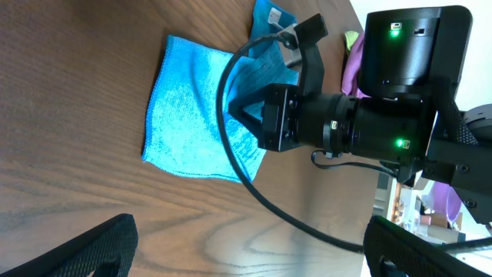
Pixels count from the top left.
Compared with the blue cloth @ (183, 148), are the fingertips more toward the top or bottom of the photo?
The fingertips are nearer the bottom of the photo than the blue cloth @ (183, 148).
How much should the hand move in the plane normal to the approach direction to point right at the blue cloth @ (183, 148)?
Shift 7.2 cm to the left and 6.1 cm down.
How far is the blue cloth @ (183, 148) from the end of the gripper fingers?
About 19.9 cm from the blue cloth @ (183, 148).
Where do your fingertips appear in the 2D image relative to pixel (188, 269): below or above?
The fingertips appear above pixel (188, 269) in the 2D image.
